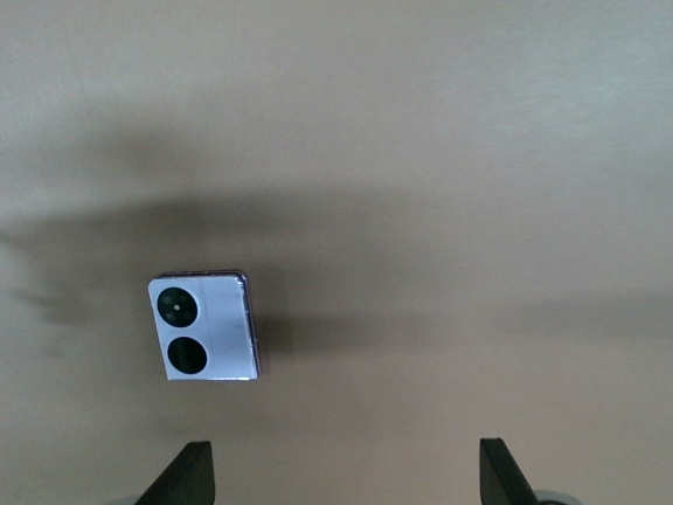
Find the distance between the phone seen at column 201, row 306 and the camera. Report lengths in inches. 13.1 in
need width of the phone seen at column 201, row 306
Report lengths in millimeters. 74 mm
